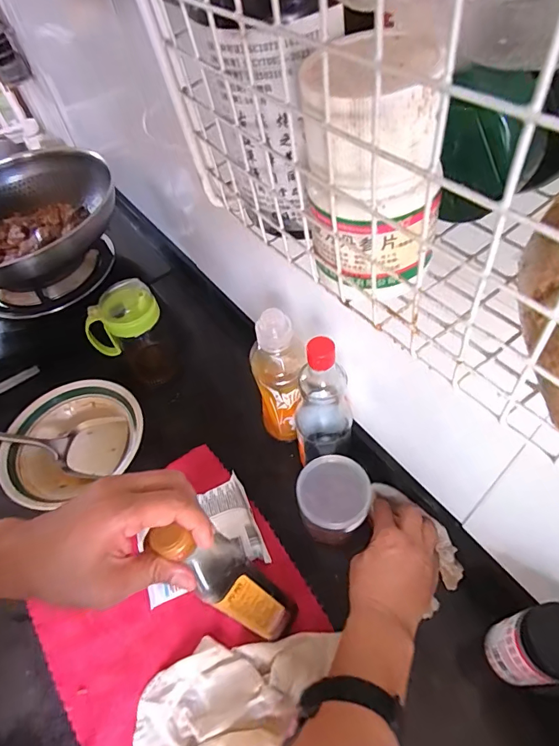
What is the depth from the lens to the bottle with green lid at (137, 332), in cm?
68.4
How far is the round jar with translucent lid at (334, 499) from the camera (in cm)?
53.5
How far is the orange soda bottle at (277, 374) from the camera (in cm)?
54.3
